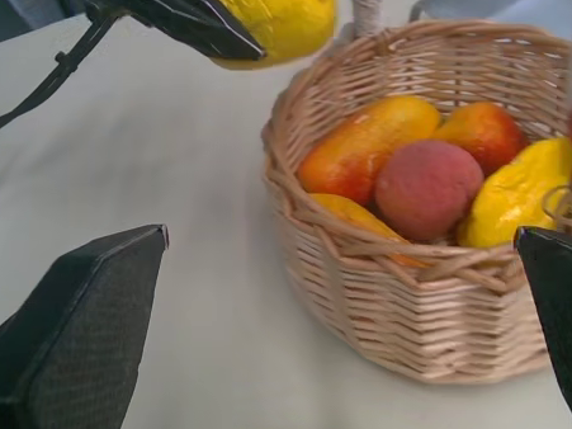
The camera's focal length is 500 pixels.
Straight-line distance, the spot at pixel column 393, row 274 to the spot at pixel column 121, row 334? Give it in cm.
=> Roughly 12.9 cm
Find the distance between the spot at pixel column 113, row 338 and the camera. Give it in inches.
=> Roughly 3.0 in
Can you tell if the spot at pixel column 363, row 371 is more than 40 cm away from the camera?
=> No
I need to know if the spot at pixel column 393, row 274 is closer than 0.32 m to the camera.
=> Yes
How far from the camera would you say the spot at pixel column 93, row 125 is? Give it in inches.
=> Roughly 18.1 in
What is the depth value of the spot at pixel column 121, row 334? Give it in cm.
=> Roughly 7.9 cm
